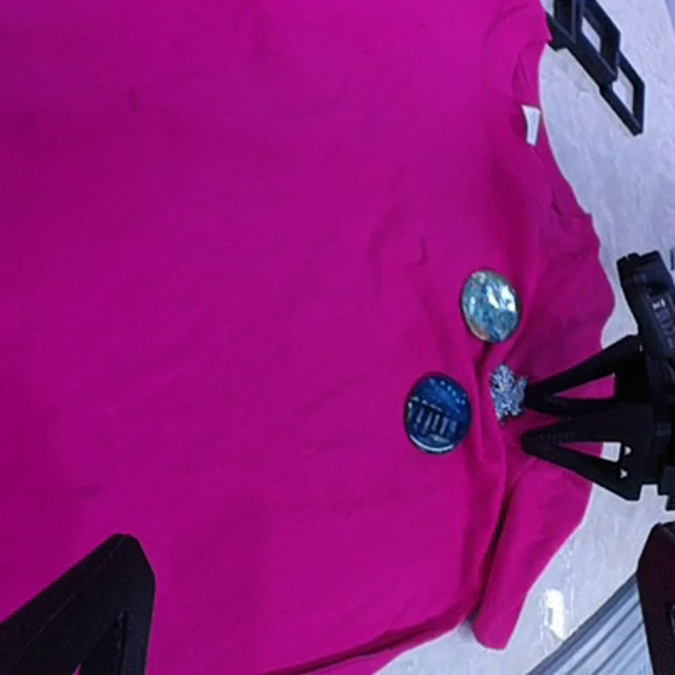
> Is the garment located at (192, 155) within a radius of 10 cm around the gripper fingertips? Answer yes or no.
no
